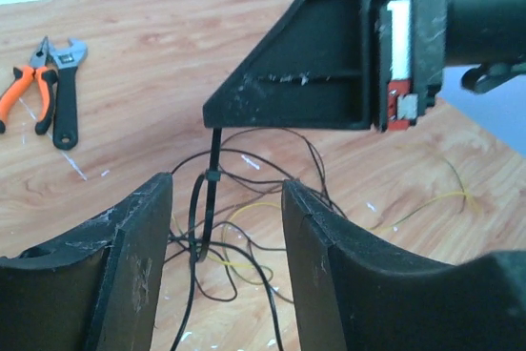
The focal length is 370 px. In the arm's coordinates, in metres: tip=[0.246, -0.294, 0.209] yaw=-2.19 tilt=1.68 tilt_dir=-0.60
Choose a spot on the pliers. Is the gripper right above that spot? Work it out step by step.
Pliers: pixel (33, 72)
Spot straight below the gripper: (181, 343)
Gap right in the picture ≈ -0.203 m
Gap up in the picture ≈ 0.263 m
Picture right, in the arm's axes = (cos(yaw), sin(yaw)) = (cos(-2.19), sin(-2.19)) = (-0.580, -0.814)
Picture up, in the arm's axes = (-sin(yaw), cos(yaw)) = (0.814, -0.580)
Move = gap right × picture right + gap up × picture up = -0.203 × (-0.580, -0.814) + 0.263 × (0.814, -0.580) = (0.332, 0.013) m
Goal = tip + move = (0.246, -0.294) + (0.332, 0.013) = (0.578, -0.281) m
Distance to move = √(0.332² + 0.013²) = 0.332 m
Lined up (within 0.02 m)? 0.332 ≥ 0.02, so no
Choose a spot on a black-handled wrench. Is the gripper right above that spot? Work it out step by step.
Black-handled wrench: pixel (67, 58)
Spot straight below the gripper: (181, 343)
Gap right in the picture ≈ -0.181 m
Gap up in the picture ≈ 0.308 m
Picture right, in the arm's axes = (cos(yaw), sin(yaw)) = (cos(-2.19), sin(-2.19)) = (-0.580, -0.814)
Picture up, in the arm's axes = (-sin(yaw), cos(yaw)) = (0.814, -0.580)
Move = gap right × picture right + gap up × picture up = -0.181 × (-0.580, -0.814) + 0.308 × (0.814, -0.580) = (0.356, -0.031) m
Goal = tip + move = (0.246, -0.294) + (0.356, -0.031) = (0.602, -0.325) m
Distance to move = √(0.356² + (-0.031)²) = 0.357 m
Lined up (within 0.02 m)? 0.357 ≥ 0.02, so no
